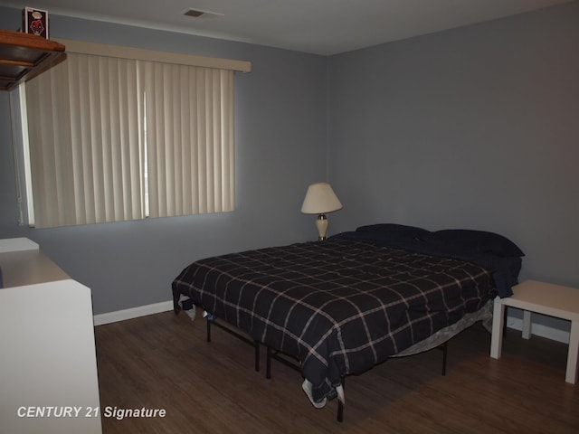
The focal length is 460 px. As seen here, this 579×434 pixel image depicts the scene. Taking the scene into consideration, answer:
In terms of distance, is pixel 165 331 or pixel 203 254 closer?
pixel 165 331

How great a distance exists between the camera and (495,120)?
3.80 m

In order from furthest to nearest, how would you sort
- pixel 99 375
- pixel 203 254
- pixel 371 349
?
1. pixel 203 254
2. pixel 99 375
3. pixel 371 349

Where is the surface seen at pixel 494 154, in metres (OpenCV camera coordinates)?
(1.70, -0.52, 3.82)

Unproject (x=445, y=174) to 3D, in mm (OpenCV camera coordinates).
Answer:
(1409, -380, 4168)

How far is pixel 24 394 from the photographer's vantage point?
2.04 meters

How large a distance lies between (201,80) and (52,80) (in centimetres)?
124

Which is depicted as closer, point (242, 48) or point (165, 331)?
point (165, 331)

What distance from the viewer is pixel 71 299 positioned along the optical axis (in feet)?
6.95

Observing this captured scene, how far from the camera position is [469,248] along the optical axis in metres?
3.56

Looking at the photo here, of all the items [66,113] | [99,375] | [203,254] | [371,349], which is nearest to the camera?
[371,349]

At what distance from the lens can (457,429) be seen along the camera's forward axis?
242 cm

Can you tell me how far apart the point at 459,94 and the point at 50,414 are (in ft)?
12.3

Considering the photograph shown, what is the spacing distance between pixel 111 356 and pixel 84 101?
197 cm

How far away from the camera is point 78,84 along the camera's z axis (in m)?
3.60

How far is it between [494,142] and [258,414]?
2829mm

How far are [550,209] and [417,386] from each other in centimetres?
175

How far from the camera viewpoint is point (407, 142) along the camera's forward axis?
4461mm

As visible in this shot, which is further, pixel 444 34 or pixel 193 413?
pixel 444 34

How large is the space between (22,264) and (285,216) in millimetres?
2865

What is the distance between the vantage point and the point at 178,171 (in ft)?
13.7

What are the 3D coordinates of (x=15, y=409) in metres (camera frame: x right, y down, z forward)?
(-1.20, 0.84, 2.02)

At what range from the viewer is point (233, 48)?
174 inches
